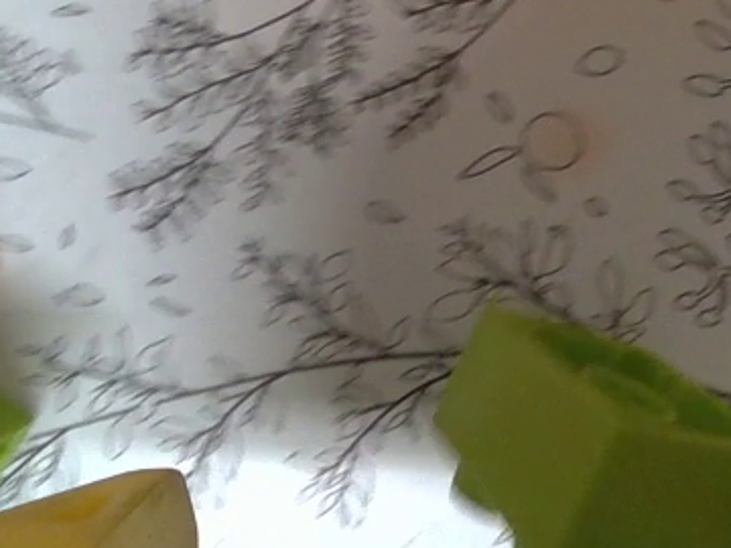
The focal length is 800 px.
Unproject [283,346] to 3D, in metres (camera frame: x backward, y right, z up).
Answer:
(-0.129, -0.013, -0.011)

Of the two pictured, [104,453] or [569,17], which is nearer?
[569,17]

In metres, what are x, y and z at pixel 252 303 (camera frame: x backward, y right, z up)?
(-0.129, -0.017, -0.004)

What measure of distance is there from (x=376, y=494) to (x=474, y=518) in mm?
16

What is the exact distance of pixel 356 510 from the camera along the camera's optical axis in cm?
13.2

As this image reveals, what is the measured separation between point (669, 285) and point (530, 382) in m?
0.033

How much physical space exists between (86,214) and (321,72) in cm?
4.4

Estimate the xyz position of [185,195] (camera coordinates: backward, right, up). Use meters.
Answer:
(-0.128, -0.028, 0.012)

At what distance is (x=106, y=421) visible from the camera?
13.7 centimetres

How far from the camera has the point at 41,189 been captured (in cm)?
13.3

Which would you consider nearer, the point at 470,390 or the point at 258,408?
the point at 470,390

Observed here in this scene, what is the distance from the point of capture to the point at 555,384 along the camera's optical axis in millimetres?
94

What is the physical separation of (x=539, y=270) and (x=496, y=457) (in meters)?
0.032

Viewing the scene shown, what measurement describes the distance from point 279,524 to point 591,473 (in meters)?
0.065

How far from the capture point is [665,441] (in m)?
0.085

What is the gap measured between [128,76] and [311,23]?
1.19 inches

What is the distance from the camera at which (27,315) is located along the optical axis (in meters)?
0.137

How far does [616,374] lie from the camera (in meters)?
0.102

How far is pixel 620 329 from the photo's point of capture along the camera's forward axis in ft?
0.388

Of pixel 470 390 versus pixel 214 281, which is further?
pixel 214 281

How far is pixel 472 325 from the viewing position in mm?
123
